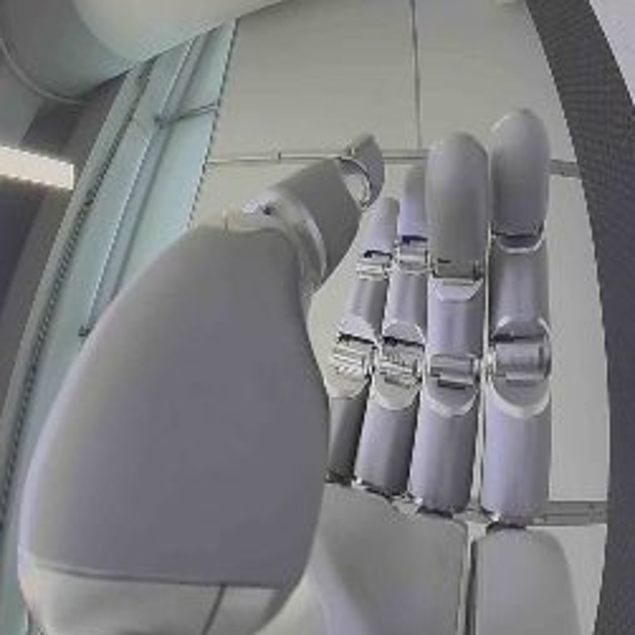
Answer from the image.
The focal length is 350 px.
**Question:** which is nearer, point 201,110 or point 36,408
**Answer:** point 36,408

**Question:** which is nearer, point 94,6 or point 562,421
**Answer:** point 562,421

**Question:** which is nearer, point 282,145 or point 198,117
**Answer:** point 282,145

